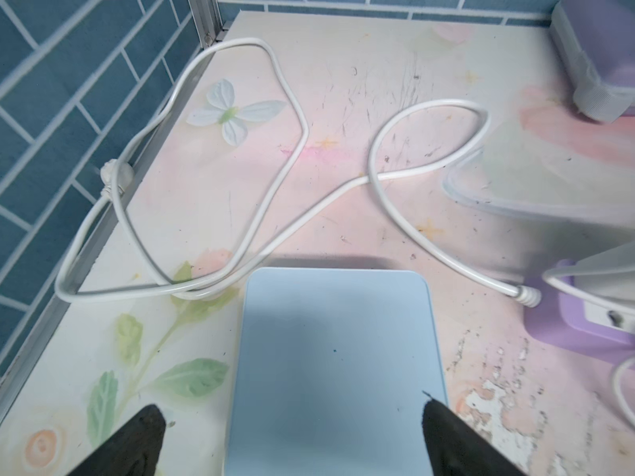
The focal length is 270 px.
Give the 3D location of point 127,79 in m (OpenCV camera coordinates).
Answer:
(-0.243, -0.188, 0.329)

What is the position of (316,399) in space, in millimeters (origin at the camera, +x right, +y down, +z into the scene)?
(-1, 88, 150)

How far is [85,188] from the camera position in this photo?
283mm

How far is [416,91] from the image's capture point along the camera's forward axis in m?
0.336

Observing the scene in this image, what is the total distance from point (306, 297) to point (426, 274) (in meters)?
0.107

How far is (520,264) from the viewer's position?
233mm

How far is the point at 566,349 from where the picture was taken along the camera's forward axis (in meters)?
0.202

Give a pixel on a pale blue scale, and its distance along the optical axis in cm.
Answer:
(335, 350), 16.5 cm

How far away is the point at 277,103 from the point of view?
32.6 centimetres

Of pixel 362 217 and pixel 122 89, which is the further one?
pixel 122 89

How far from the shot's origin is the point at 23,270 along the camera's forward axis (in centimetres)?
22.7

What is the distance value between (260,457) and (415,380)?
96 mm

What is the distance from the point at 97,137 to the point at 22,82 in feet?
0.244

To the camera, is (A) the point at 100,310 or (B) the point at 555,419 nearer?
(B) the point at 555,419

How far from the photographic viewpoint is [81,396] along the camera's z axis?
17.4 cm

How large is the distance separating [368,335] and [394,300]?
0.028 metres

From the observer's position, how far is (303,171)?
0.276 metres

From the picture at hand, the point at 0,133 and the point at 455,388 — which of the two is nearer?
the point at 455,388
